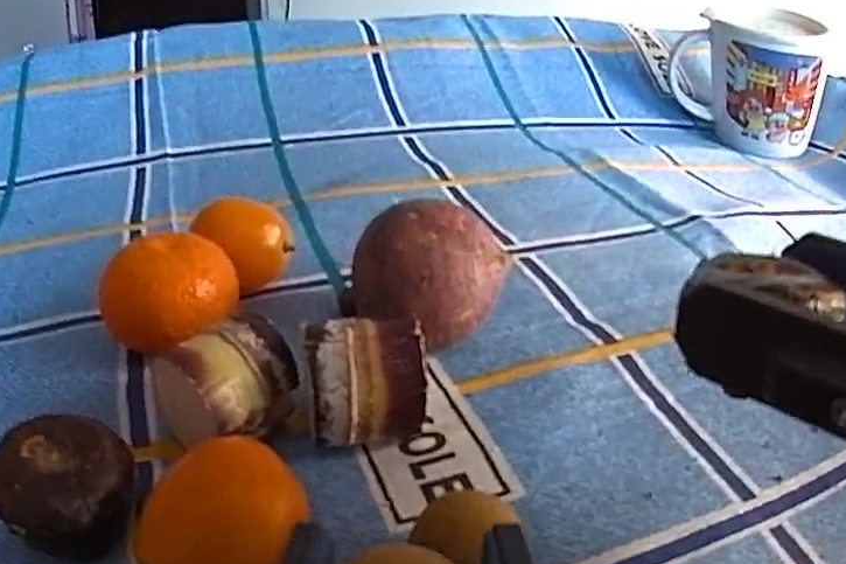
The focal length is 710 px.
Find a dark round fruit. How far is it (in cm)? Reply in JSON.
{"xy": [60, 475], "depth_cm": 15.4}
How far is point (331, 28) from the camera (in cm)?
44.5
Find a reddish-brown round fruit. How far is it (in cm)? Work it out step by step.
Pixel: (428, 265)
Edges: (361, 236), (494, 303)
Apparent size = sqrt((494 - 361)^2 + (303 - 236)^2) = 149 px
Actual size ≈ 4.6 cm
Distance = focal length * actual size / apparent size = 710 * 4.6 / 149 = 21.9 cm
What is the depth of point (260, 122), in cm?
40.0
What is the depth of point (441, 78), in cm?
44.6
